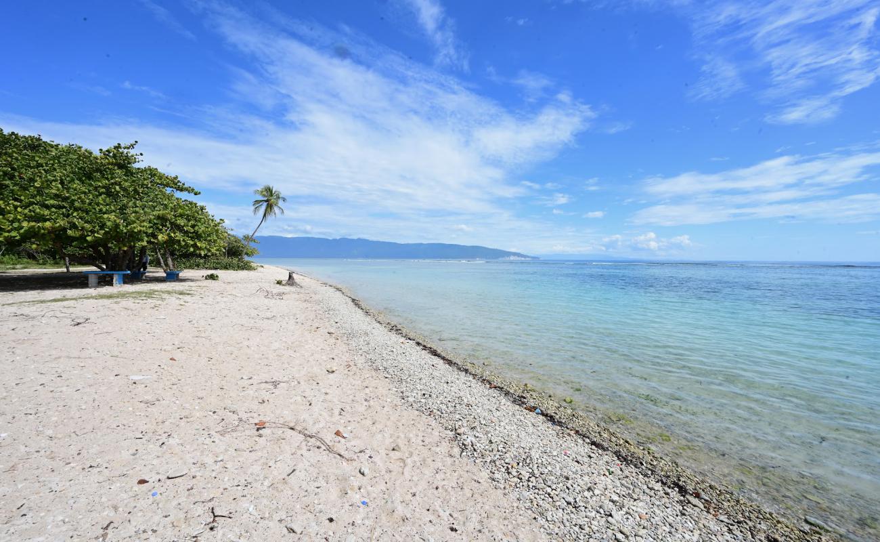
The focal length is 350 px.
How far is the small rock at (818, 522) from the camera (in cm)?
472.3
